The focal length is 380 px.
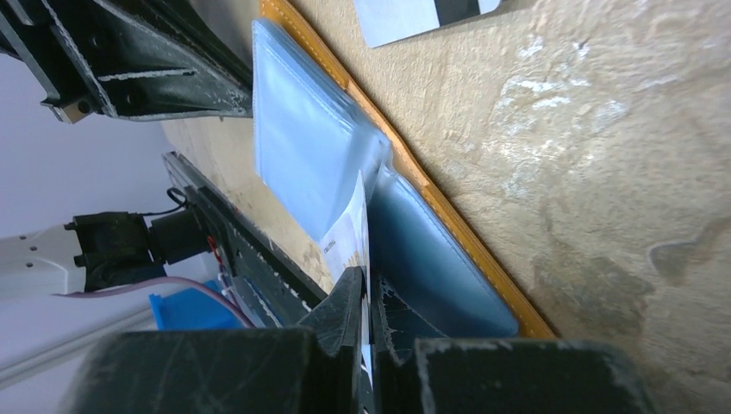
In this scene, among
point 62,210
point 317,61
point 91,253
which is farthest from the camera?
point 62,210

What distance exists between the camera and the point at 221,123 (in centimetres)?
29.2

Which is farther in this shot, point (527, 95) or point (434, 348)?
point (527, 95)

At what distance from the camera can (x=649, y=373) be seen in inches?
3.04

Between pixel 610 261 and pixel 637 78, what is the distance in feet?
0.117

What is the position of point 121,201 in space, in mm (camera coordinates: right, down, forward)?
(-465, -20, 688)

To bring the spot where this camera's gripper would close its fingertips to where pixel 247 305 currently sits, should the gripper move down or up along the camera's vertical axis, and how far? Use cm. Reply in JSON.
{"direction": "down", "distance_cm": 8.8}

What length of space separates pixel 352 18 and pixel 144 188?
28.68 inches

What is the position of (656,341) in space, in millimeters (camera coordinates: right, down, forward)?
(57, 26, 74)

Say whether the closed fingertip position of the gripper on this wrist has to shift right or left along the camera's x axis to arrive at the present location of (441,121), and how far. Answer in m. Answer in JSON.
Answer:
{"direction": "right", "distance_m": 0.020}

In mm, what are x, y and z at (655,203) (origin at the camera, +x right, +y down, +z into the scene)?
(50, -2, 65)

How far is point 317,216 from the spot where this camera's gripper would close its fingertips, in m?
0.037

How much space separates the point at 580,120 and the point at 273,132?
12.3cm

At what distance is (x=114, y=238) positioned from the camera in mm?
422

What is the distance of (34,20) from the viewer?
163 mm

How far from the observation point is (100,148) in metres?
0.646

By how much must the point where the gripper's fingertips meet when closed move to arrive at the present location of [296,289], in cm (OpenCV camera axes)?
(-5.6, 3.3, 13.8)

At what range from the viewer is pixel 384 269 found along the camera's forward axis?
0.438 ft

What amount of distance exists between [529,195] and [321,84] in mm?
74

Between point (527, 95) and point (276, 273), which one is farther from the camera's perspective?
point (276, 273)

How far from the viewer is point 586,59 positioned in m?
0.066

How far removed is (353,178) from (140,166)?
0.707 metres

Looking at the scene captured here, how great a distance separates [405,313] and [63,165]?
2.476ft

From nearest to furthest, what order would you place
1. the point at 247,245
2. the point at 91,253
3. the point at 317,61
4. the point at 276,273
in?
the point at 317,61
the point at 276,273
the point at 247,245
the point at 91,253

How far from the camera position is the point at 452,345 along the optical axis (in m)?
0.032

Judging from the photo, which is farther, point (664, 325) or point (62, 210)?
point (62, 210)

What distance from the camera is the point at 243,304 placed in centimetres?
49.2
